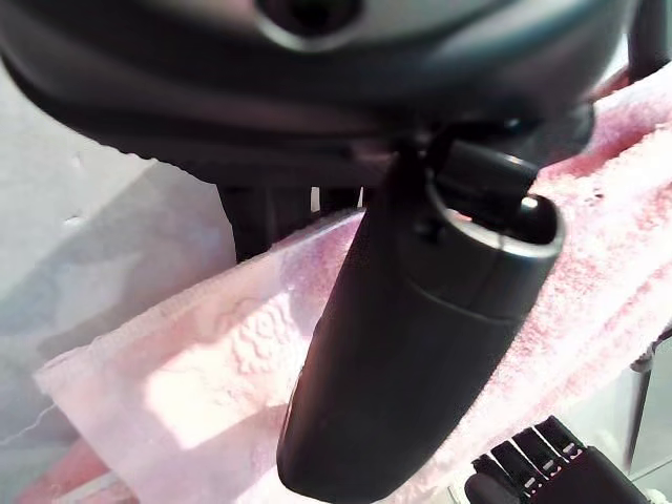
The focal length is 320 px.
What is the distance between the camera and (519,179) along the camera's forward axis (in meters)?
0.051

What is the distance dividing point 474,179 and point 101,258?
0.459 ft

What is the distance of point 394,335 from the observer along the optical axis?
61 mm

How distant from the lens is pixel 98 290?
134 millimetres

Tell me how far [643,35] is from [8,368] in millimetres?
299

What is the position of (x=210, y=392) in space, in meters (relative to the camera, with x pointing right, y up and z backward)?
(-0.047, -0.048, -0.118)

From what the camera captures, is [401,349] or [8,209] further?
[8,209]

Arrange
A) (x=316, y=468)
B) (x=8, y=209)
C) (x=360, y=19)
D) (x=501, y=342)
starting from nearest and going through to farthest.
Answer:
(x=360, y=19) → (x=501, y=342) → (x=316, y=468) → (x=8, y=209)

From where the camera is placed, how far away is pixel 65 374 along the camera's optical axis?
4.34 inches

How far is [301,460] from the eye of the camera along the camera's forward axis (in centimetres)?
8.5

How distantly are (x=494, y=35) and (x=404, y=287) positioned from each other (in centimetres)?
3.9

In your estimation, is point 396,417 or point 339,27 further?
point 396,417

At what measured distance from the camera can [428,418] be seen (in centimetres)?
6.8

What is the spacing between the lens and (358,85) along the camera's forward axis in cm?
4.5

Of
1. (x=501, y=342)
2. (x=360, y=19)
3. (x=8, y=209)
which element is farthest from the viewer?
(x=8, y=209)

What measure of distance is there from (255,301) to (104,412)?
0.069 meters

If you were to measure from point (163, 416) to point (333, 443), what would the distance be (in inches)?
2.96

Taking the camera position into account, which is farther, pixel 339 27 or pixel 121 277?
pixel 121 277

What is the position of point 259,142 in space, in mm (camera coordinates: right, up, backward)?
(-13, 21, -56)

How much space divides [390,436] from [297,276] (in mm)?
60

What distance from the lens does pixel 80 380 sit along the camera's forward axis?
111 millimetres

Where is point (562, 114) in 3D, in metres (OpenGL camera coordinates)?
(0.036, 0.024, -0.050)

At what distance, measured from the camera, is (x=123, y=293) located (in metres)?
0.137
